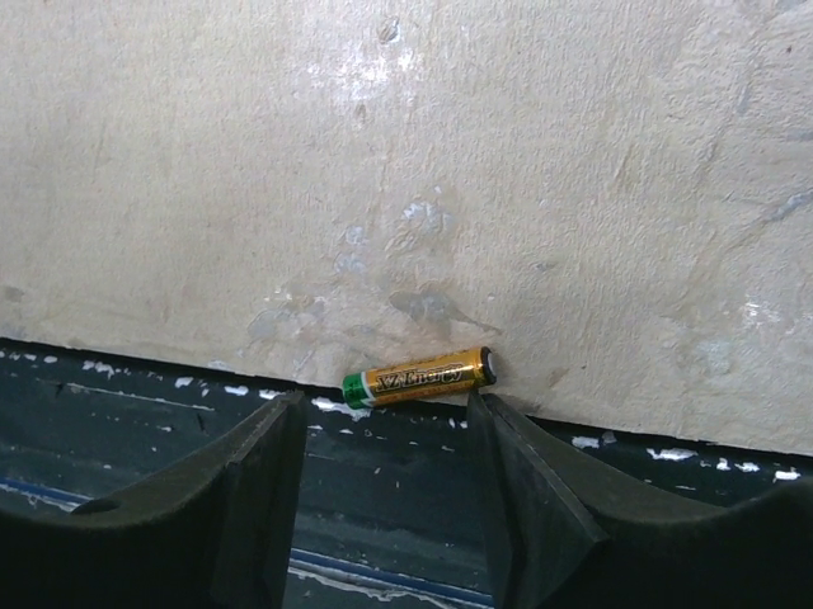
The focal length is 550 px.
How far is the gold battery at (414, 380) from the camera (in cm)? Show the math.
Actual span ≈ 4.4 cm
Opposite edges: (343, 393), (492, 366)
Apparent span = √((492 − 343)² + (393 − 366)²) = 151 px
Distance from the camera = focal length × actual span / apparent span = 550 × 4.4 / 151 = 16.0 cm
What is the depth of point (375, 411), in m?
0.163
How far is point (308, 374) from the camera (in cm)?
16.9
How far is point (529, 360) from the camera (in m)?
0.146
